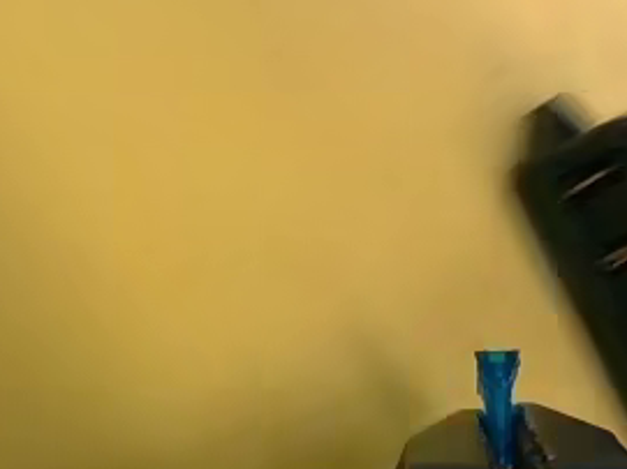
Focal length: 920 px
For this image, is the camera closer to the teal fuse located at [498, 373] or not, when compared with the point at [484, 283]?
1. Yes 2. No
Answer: 1
